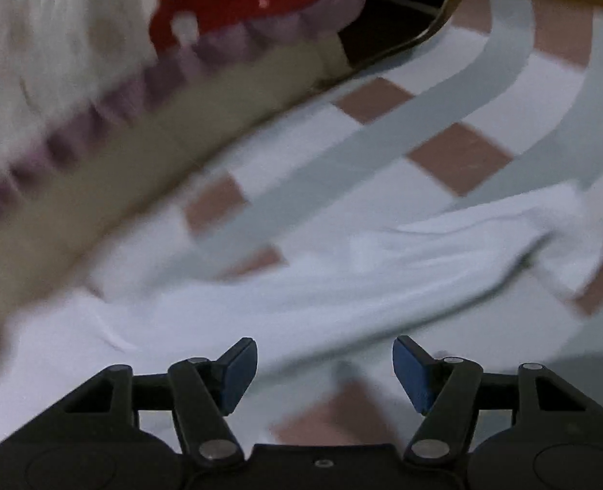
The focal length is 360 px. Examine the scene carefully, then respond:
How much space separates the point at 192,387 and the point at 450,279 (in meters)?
0.165

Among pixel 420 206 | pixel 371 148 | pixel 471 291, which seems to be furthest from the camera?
pixel 371 148

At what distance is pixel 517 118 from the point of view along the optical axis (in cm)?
25.7

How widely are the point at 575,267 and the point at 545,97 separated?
0.178 metres

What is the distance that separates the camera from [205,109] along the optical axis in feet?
1.212

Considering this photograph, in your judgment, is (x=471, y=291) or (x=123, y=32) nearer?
(x=471, y=291)

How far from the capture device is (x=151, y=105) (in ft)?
1.107

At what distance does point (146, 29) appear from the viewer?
280 mm

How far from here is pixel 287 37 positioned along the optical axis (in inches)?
13.71

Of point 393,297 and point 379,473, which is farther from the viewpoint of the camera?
point 393,297

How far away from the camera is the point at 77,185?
13.92 inches

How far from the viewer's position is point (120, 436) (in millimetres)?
55

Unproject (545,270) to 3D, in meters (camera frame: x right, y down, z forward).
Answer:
(0.147, 0.014, 0.183)

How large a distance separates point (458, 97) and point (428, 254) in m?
0.176

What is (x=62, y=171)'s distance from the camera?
33.4 cm

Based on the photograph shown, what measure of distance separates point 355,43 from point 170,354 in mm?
403

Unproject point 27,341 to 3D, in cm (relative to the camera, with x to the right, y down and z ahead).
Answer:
(-33.7, 11.2, 33.7)

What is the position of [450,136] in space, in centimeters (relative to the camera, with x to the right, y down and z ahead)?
(12.0, -9.0, 26.9)

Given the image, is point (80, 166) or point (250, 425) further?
point (80, 166)

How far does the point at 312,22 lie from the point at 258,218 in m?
0.229

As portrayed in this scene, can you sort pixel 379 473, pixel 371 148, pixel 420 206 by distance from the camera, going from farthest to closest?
pixel 371 148
pixel 420 206
pixel 379 473

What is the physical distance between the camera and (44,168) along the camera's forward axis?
1.038ft

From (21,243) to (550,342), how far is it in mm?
530
